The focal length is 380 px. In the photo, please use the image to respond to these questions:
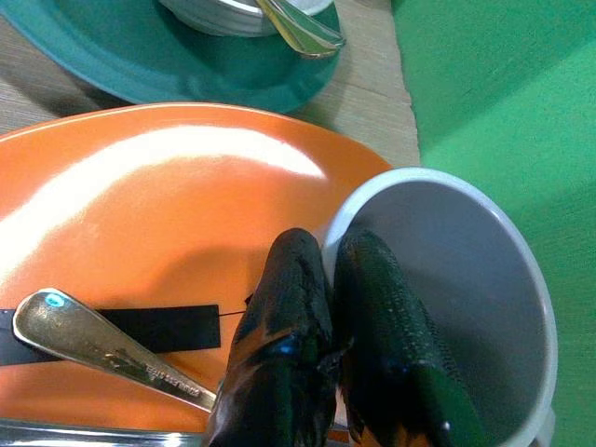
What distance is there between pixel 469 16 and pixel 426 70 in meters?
0.048

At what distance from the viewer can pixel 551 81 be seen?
8.74 inches

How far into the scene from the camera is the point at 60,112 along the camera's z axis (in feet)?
0.663

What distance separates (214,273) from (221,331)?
2.4 centimetres

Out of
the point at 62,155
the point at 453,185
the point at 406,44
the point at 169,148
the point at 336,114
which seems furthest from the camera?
the point at 406,44

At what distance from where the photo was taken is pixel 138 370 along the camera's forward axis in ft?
0.424

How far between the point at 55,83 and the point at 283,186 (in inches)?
5.52

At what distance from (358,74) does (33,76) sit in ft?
0.735

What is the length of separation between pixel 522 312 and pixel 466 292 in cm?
2.0

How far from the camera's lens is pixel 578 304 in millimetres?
198

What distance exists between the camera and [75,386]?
12.4 centimetres

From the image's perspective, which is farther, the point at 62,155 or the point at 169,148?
the point at 169,148

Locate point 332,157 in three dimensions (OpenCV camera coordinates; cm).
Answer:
(1.9, -3.2, 19.6)

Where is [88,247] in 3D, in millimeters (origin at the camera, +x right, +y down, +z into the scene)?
(-77, 10, 138)

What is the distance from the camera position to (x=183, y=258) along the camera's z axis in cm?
15.5

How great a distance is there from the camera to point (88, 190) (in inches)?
5.54

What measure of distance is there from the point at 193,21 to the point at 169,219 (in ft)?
0.389

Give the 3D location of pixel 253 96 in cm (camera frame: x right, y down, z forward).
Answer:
(-2.6, -7.6, 23.2)

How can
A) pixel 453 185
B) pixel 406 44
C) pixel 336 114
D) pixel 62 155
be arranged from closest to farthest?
1. pixel 453 185
2. pixel 62 155
3. pixel 336 114
4. pixel 406 44

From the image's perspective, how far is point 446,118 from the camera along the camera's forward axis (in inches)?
11.43

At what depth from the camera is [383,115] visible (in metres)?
0.307

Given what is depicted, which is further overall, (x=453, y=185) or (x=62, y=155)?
(x=62, y=155)

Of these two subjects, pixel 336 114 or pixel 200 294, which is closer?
pixel 200 294
